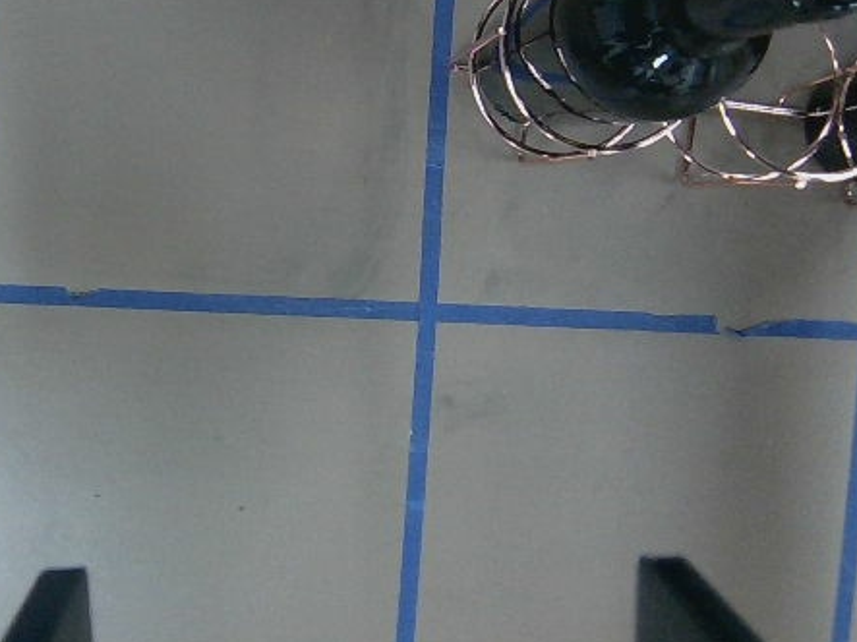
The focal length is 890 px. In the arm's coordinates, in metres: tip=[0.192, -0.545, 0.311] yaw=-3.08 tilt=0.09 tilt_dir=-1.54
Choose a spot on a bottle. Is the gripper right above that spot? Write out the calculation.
Bottle: at (658, 20)
Where the gripper would land: (315, 361)
Error right in the picture ≈ 0.103 m
Error up in the picture ≈ 0.128 m
Picture right, in the arm's axes = (cos(yaw), sin(yaw)) = (cos(-3.08), sin(-3.08)) = (-0.998, -0.062)
Picture up, in the arm's axes = (-sin(yaw), cos(yaw)) = (0.062, -0.998)
Move = error right × picture right + error up × picture up = 0.103 × (-0.998, -0.062) + 0.128 × (0.062, -0.998) = (-0.095, -0.134) m
Goal = tip + move = (0.192, -0.545) + (-0.095, -0.134) = (0.097, -0.679) m
Distance to move = √((-0.095)² + (-0.134)²) = 0.164 m
Lined up (within 0.02 m)? 0.164 ≥ 0.02, so no
